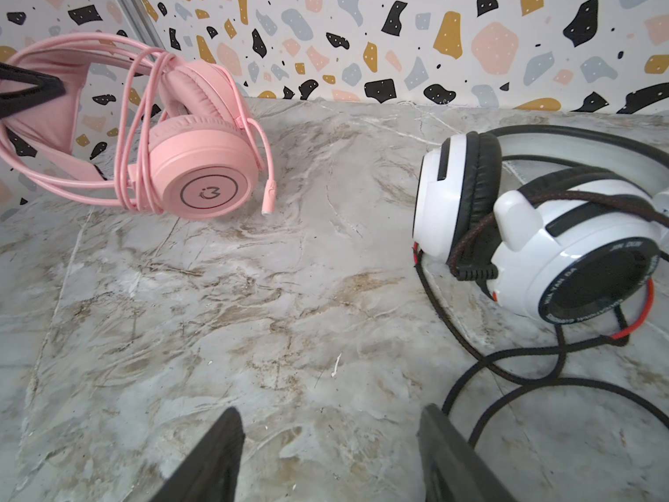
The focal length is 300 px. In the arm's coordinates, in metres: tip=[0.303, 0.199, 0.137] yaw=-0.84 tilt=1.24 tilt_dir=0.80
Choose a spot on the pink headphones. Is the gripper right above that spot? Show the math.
Pink headphones: pixel (192, 176)
Going straight down, the gripper lands at: (367, 485)
Gap right in the image ≈ -0.119 m
Gap up in the image ≈ 0.188 m
Image right, in the arm's axes = (cos(yaw), sin(yaw)) = (cos(-0.84), sin(-0.84)) = (0.667, -0.745)
Image up, in the arm's axes = (-sin(yaw), cos(yaw)) = (0.745, 0.667)
Move = gap right * image right + gap up * image up = -0.119 * (0.667, -0.745) + 0.188 * (0.745, 0.667) = (0.061, 0.214) m
New position = tip + move = (0.303, 0.199) + (0.061, 0.214) = (0.364, 0.413) m
Distance to move = sqrt(0.061^2 + 0.214^2) = 0.223 m
Lined up (within 0.02 m)? 0.223 >= 0.02, so no
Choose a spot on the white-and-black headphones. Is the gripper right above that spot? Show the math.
White-and-black headphones: pixel (562, 259)
Going straight down, the gripper lands at: (367, 485)
Gap right in the image ≈ 0.122 m
Gap up in the image ≈ 0.078 m
Image right, in the arm's axes = (cos(yaw), sin(yaw)) = (cos(-0.84), sin(-0.84)) = (0.667, -0.745)
Image up, in the arm's axes = (-sin(yaw), cos(yaw)) = (0.745, 0.667)
Move = gap right * image right + gap up * image up = 0.122 * (0.667, -0.745) + 0.078 * (0.745, 0.667) = (0.139, -0.039) m
New position = tip + move = (0.303, 0.199) + (0.139, -0.039) = (0.442, 0.160) m
Distance to move = sqrt(0.139^2 + (-0.039)^2) = 0.144 m
Lined up (within 0.02 m)? 0.144 >= 0.02, so no
